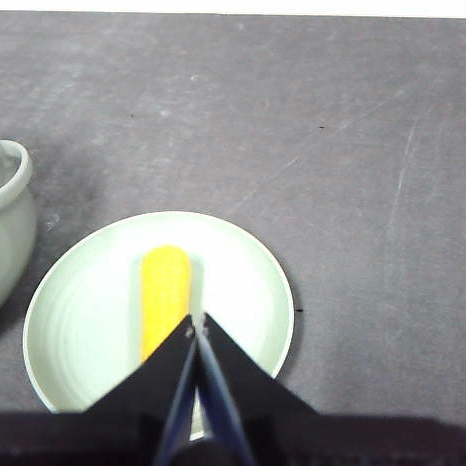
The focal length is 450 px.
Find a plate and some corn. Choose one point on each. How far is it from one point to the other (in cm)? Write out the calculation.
Plate: pixel (79, 321), depth ≈ 36.1 cm
Corn: pixel (163, 295), depth ≈ 33.1 cm
Gap across the image ≈ 7.4 cm
Depth gap = 36.1 − 33.1 = 3.0 cm
Total distance = √(gap across the image² + depth gap²) = √(7.4² + 3.0²) = 8.0 cm
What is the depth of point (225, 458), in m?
0.082
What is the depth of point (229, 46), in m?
0.653
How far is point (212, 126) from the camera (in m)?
0.530
